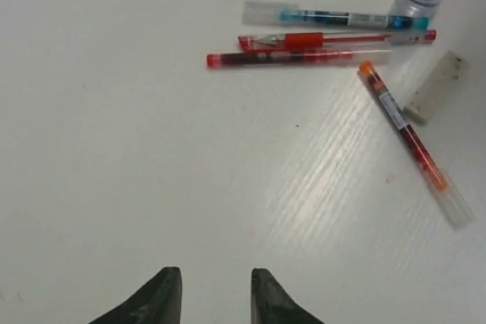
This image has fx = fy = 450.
Hit the white eraser from its left side, as seen in the image: would it move toward the picture's middle? no
In standard image coordinates, is the x value of the white eraser greater than half the image width? yes
